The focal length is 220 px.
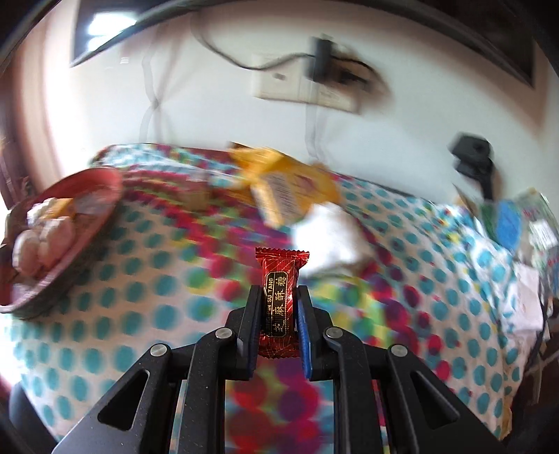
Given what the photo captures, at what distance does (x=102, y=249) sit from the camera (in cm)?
20.1

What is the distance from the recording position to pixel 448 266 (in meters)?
0.220

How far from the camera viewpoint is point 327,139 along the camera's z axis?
0.347 metres

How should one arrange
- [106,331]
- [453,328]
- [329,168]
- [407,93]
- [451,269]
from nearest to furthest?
[106,331] < [453,328] < [451,269] < [407,93] < [329,168]

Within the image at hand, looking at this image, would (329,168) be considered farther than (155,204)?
Yes

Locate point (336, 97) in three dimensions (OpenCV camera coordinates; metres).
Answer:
(0.094, -0.225, 0.287)

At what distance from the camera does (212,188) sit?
0.306m

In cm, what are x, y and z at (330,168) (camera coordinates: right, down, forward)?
(9.6, -12.8, 38.0)

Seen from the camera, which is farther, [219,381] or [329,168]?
[329,168]

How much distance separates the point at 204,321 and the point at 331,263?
4.68 inches

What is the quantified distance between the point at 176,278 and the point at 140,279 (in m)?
0.041

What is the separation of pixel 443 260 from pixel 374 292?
13.6 centimetres

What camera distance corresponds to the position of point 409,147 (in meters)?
0.305

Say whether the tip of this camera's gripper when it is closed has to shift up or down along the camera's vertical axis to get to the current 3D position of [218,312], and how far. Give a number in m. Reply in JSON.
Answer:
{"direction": "down", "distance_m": 0.027}

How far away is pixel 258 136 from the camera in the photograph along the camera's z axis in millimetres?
376

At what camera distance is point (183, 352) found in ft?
0.234

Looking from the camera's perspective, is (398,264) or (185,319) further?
(398,264)

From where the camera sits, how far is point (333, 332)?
7.8 cm

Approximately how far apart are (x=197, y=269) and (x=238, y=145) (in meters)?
0.173

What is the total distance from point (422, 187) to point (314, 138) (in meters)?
0.229

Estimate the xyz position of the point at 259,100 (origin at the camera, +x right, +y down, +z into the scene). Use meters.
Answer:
(-0.034, -0.245, 0.328)

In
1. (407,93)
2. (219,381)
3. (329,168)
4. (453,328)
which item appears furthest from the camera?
(329,168)

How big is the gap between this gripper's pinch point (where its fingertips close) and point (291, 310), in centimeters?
2.2

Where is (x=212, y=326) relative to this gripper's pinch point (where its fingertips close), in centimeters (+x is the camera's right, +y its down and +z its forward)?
(-5.4, 3.6, 3.0)

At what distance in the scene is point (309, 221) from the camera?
0.671 feet

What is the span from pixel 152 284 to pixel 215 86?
1.190ft

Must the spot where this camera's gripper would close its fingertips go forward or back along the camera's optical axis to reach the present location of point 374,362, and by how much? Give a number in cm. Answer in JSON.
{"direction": "back", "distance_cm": 6.3}
